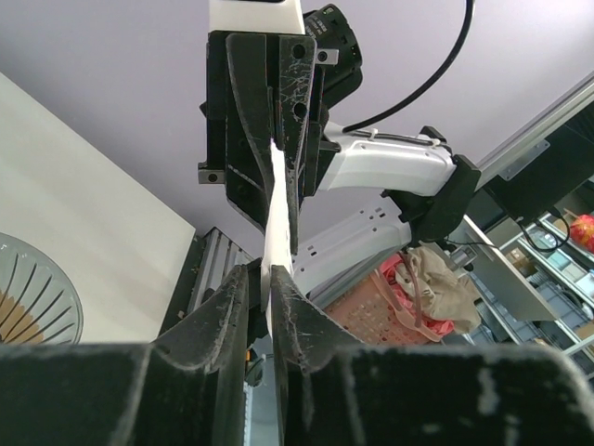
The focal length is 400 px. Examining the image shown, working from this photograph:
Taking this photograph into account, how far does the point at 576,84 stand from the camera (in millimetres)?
800

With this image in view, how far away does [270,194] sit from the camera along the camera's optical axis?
0.204 m

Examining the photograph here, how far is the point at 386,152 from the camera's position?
43.2 cm

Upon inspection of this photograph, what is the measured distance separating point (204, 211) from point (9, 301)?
590 millimetres

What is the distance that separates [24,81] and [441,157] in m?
0.738

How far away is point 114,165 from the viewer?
2.394ft

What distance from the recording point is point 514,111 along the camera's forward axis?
2.665ft

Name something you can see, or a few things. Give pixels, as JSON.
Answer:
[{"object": "filter", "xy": [277, 209]}]

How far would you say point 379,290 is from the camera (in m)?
0.847

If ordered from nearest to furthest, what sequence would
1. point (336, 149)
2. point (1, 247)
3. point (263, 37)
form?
point (263, 37) < point (1, 247) < point (336, 149)

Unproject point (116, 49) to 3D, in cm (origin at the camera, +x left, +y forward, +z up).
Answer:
(32.9, 69.7, 31.5)

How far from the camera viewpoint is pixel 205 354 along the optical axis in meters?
0.068

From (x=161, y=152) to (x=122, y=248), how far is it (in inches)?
10.54

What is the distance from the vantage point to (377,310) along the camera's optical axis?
85.8 cm

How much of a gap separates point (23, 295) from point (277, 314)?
25.7 centimetres

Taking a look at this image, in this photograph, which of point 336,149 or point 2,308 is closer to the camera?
point 2,308

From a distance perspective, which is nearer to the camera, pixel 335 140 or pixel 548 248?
pixel 335 140

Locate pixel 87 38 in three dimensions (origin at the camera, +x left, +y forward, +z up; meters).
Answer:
(0.377, 0.684, 0.332)
